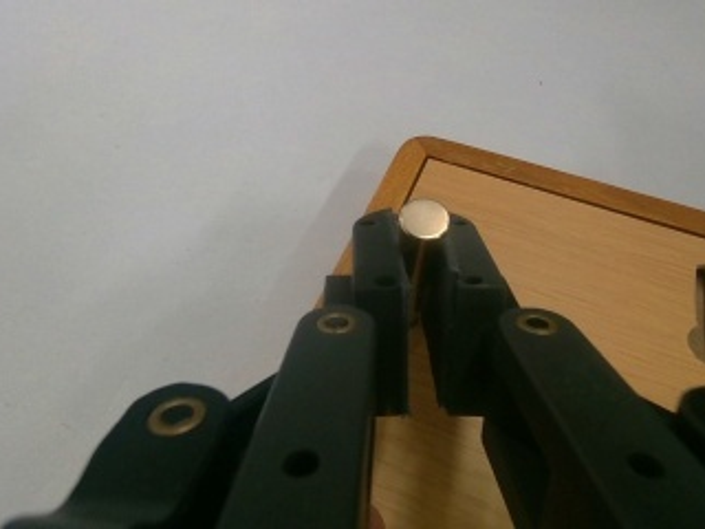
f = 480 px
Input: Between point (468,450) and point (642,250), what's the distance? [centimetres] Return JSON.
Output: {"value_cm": 8.3}
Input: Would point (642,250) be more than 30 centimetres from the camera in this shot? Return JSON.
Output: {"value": false}
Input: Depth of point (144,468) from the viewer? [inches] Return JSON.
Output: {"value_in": 2.1}
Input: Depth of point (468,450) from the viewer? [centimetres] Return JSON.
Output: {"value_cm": 10.0}
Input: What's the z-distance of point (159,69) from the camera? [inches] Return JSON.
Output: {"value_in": 5.9}
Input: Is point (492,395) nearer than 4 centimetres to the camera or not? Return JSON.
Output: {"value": false}
